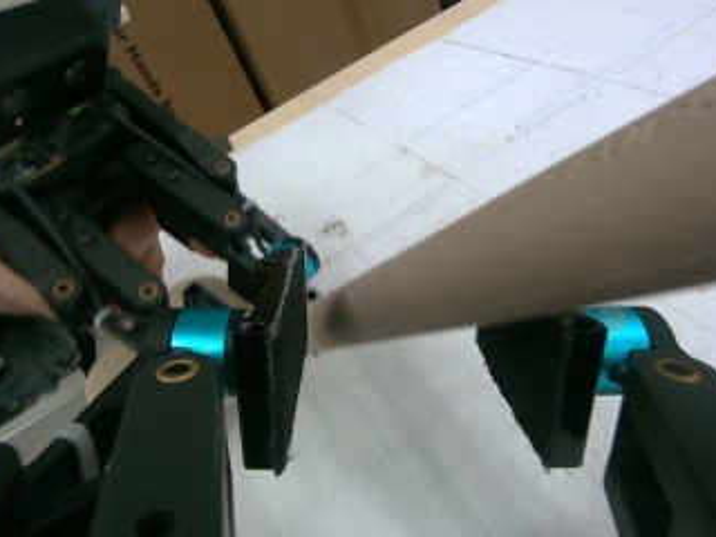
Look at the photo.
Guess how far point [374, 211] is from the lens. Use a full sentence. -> In camera coordinates, point [374, 211] has a depth of 31.0 cm.
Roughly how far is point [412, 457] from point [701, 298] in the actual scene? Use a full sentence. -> Point [701, 298] lies at a distance from point [412, 457] of about 13.1 cm.
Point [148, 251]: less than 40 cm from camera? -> yes
